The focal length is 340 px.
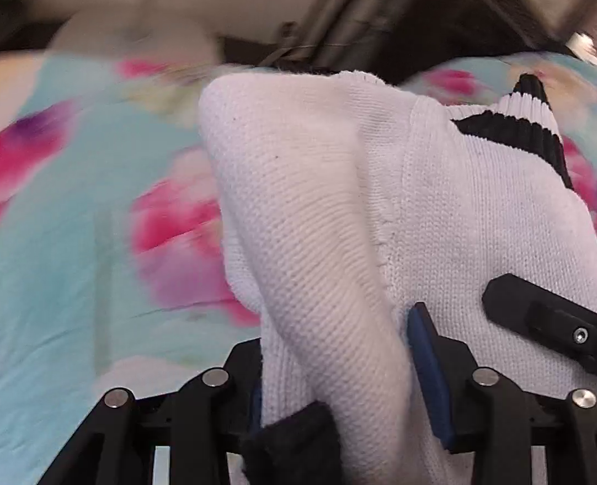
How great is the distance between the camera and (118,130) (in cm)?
31.2

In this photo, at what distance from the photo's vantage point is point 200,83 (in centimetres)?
37.7

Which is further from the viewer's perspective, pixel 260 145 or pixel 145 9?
pixel 145 9

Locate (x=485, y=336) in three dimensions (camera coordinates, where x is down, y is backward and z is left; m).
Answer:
(0.034, -0.101, -0.063)

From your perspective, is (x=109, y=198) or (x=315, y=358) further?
(x=109, y=198)

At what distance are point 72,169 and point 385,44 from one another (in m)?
0.806

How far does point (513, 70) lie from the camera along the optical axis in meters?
0.521

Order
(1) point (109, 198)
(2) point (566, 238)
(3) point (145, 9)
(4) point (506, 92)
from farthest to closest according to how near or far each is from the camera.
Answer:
(3) point (145, 9)
(4) point (506, 92)
(1) point (109, 198)
(2) point (566, 238)

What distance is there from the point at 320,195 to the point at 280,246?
0.018 metres

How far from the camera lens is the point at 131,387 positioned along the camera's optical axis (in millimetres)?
216

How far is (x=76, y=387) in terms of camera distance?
19.4 centimetres

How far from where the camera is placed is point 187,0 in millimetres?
616

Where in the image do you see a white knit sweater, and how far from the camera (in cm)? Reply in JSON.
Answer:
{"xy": [319, 210], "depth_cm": 8.4}

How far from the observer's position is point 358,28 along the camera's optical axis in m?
0.850

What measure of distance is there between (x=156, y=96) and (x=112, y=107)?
0.056 m

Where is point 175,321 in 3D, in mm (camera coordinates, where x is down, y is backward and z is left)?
(65, -261, 102)

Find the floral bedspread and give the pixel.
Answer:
(21, 210)

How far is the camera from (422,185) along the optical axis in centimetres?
11.1

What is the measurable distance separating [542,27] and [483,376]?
1.135 m
